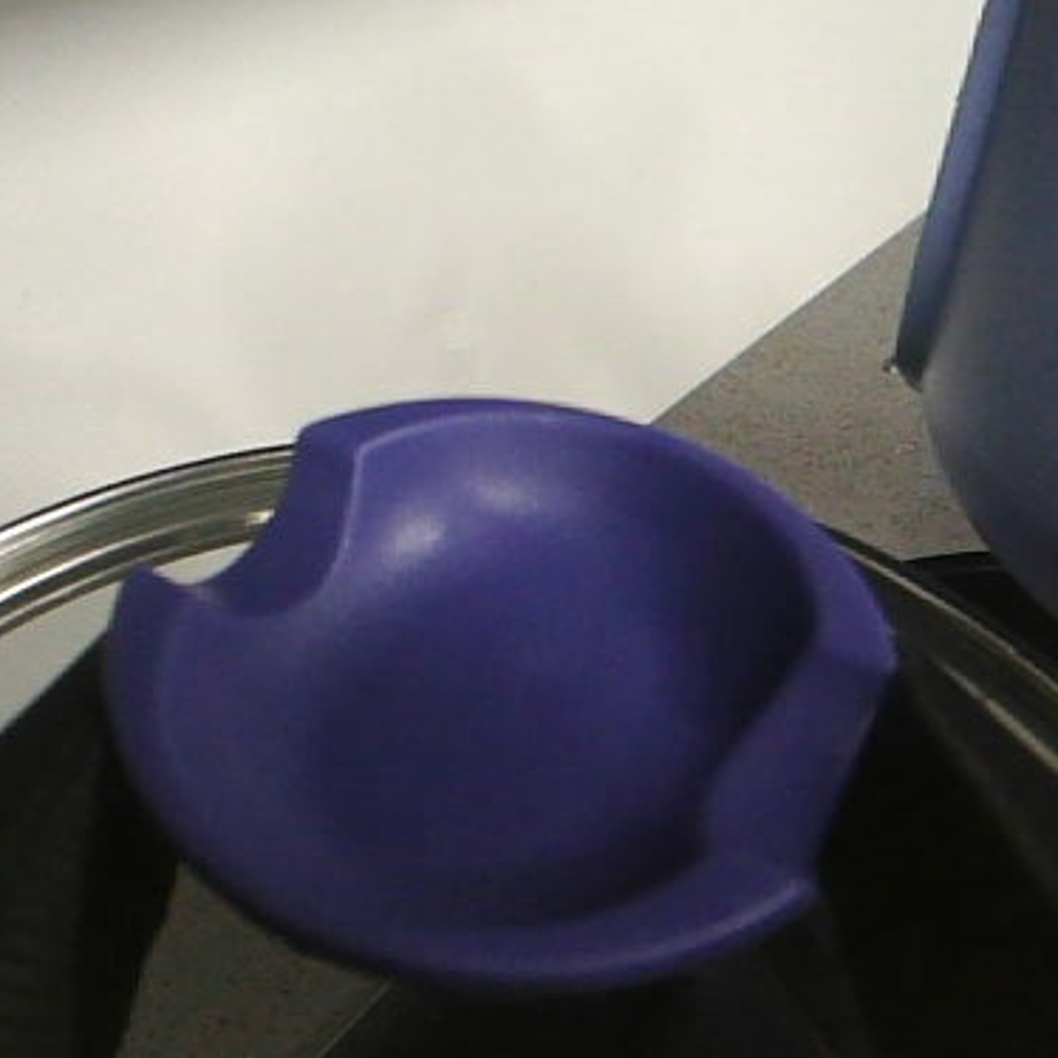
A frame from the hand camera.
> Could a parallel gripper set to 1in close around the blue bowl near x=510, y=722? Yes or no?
No.
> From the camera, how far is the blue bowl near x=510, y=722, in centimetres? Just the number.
11.2
